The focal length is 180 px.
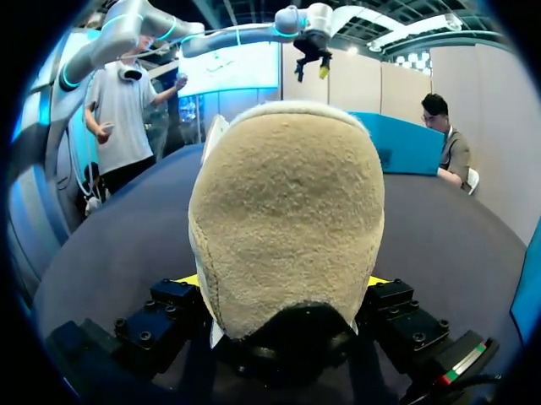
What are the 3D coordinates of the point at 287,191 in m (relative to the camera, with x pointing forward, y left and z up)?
(0.047, -0.001, 0.004)

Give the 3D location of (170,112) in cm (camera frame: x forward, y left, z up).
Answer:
(164.0, 137.5, 116.8)

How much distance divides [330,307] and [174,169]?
1.684 ft

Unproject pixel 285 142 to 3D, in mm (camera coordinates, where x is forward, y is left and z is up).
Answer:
(44, -1, 17)

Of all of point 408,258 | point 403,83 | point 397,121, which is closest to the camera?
point 408,258

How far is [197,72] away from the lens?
4.157ft

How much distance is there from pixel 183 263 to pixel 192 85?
1.940 meters

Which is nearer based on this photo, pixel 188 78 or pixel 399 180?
pixel 399 180

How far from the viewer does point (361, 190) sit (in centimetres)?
4.9

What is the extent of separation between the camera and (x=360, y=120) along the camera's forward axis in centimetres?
38.1

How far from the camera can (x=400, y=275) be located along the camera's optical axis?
12.9 centimetres

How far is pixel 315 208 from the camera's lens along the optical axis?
4.9 centimetres

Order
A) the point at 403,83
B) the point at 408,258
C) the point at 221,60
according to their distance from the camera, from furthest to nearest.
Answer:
the point at 403,83 > the point at 221,60 > the point at 408,258

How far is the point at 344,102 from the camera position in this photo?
1897mm

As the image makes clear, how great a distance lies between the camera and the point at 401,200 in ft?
0.843

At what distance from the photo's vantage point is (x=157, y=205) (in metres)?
0.246

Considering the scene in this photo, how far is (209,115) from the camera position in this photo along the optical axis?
1.771 meters

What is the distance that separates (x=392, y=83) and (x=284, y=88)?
160.9 cm

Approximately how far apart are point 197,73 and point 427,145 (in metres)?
1.962

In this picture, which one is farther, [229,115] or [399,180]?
[229,115]

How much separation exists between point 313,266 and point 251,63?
198.8 centimetres

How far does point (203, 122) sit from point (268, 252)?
7.346 ft
